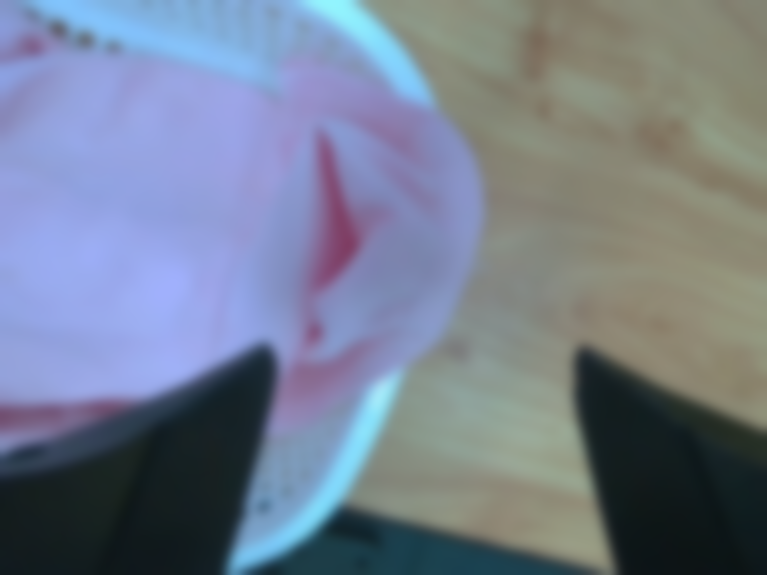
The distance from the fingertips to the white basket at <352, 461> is 87 mm.
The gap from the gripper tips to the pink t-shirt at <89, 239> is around 176 mm.
